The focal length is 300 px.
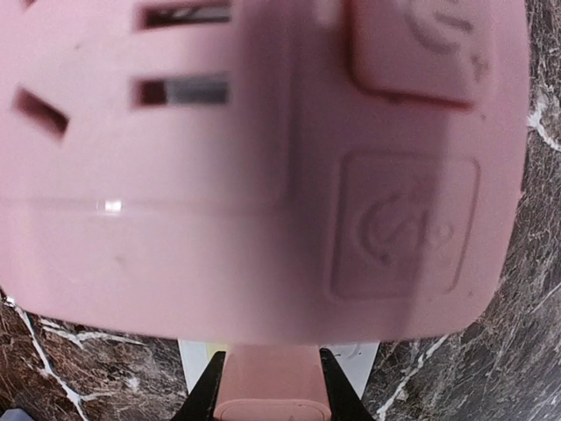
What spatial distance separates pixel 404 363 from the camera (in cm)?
14.7

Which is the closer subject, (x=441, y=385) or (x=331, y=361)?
(x=331, y=361)

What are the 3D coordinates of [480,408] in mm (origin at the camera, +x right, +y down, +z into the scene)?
(176, 166, 173)

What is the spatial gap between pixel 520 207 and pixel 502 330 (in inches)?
3.37

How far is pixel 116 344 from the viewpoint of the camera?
138mm

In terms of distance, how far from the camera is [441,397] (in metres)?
0.161

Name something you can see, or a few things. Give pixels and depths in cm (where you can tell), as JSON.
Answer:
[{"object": "white strip", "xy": [195, 355]}, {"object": "small pink plug", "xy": [267, 381], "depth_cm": 6.7}]

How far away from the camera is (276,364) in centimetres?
7.4

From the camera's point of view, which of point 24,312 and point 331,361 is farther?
point 24,312

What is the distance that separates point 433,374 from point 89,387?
0.224 m

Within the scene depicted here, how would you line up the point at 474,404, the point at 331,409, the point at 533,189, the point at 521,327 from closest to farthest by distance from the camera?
the point at 331,409 → the point at 533,189 → the point at 521,327 → the point at 474,404

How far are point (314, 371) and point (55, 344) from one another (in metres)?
0.164

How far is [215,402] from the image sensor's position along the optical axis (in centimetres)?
6.5

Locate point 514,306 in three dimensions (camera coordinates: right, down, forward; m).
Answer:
(0.152, 0.060, 0.140)

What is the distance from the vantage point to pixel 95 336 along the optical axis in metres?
0.136

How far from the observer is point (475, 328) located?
14.2cm

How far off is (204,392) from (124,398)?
13.9cm

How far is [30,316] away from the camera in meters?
0.134
